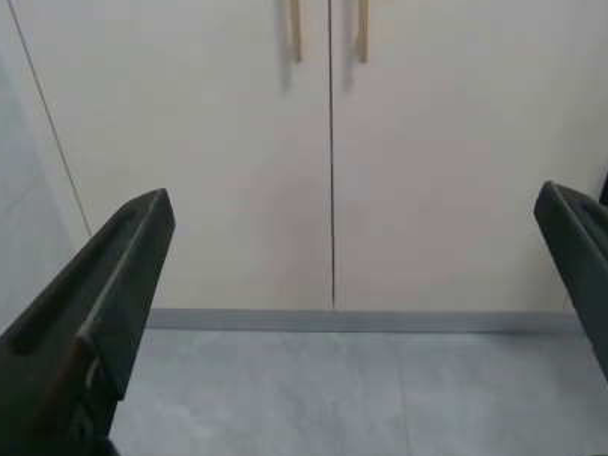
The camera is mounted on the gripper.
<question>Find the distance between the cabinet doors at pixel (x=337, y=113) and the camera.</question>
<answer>approximately 68.1 cm</answer>
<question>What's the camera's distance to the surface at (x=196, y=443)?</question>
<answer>approximately 85.8 cm</answer>
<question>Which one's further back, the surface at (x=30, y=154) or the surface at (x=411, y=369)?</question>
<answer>the surface at (x=411, y=369)</answer>
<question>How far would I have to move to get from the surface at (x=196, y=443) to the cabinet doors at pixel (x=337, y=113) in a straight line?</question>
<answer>approximately 61.0 cm</answer>
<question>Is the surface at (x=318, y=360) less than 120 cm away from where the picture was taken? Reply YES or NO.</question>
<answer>YES</answer>
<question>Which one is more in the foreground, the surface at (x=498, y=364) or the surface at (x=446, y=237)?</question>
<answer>the surface at (x=446, y=237)</answer>
